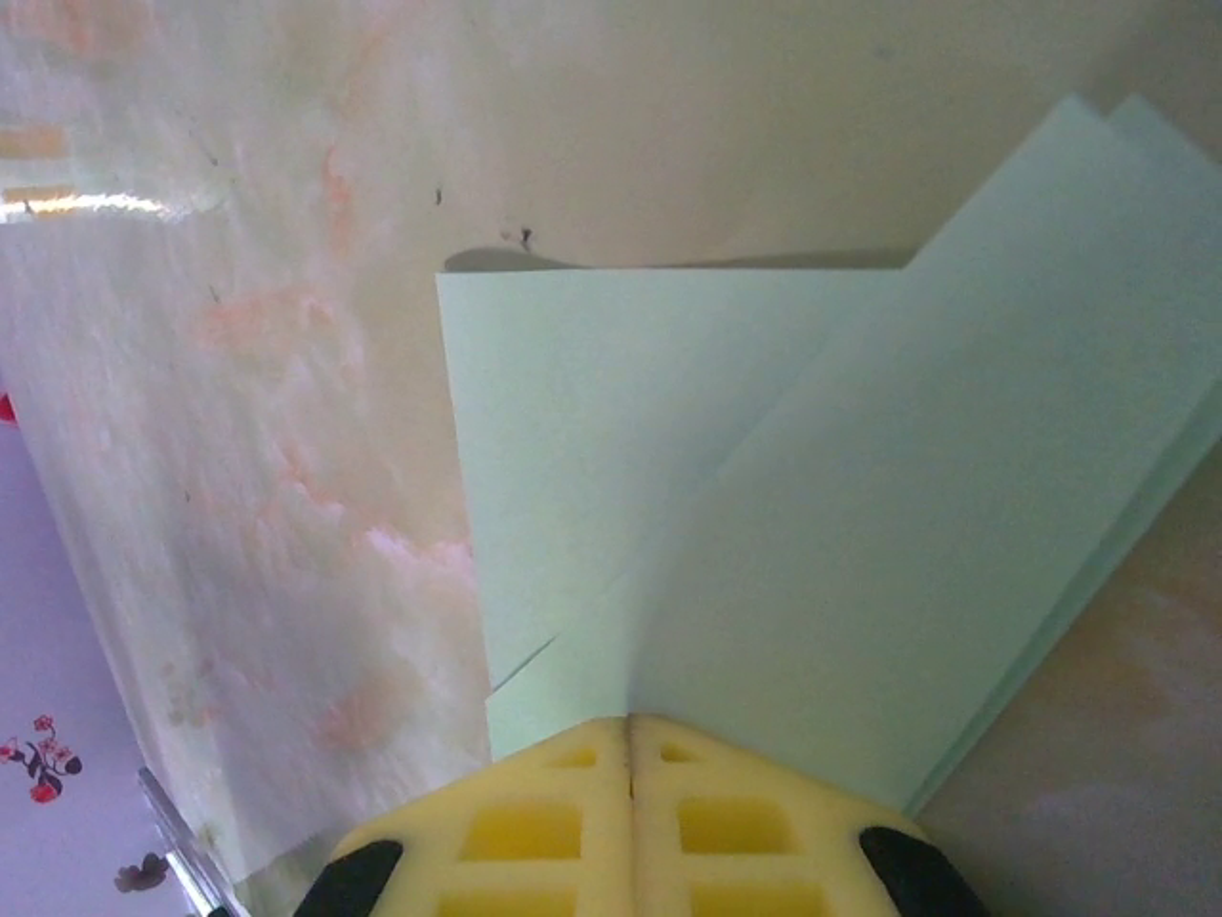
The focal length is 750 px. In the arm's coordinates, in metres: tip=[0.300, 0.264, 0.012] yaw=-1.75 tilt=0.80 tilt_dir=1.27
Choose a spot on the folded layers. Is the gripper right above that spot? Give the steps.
Folded layers: pixel (860, 516)
Where the gripper would land: (643, 742)
Error right in the picture ≈ 0.026 m
Error up in the picture ≈ 0.039 m
Picture right, in the arm's axes = (cos(yaw), sin(yaw)) = (cos(-1.75), sin(-1.75)) = (-0.178, -0.984)
Picture up, in the arm's axes = (-sin(yaw), cos(yaw)) = (0.984, -0.178)
Move = error right × picture right + error up × picture up = 0.026 × (-0.178, -0.984) + 0.039 × (0.984, -0.178) = (0.034, -0.033) m
New position = tip + move = (0.300, 0.264) + (0.034, -0.033) = (0.334, 0.231) m
Distance to move = √(0.034² + (-0.033)²) = 0.047 m
Lined up (within 0.02 m)? 0.047 ≥ 0.02, so no
